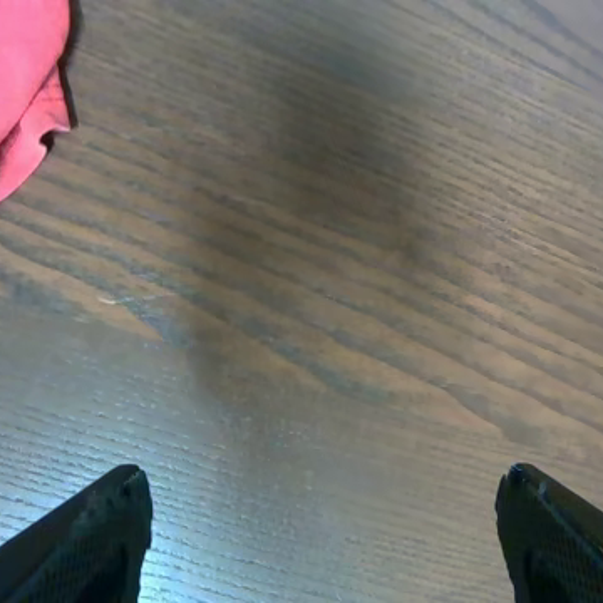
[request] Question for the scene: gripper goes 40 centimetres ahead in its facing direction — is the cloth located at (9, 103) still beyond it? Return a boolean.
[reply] False
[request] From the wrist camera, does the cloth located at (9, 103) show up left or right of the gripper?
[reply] left
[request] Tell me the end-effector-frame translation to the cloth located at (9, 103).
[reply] 11.9 centimetres to the left, then 5.1 centimetres up, then 14.4 centimetres forward
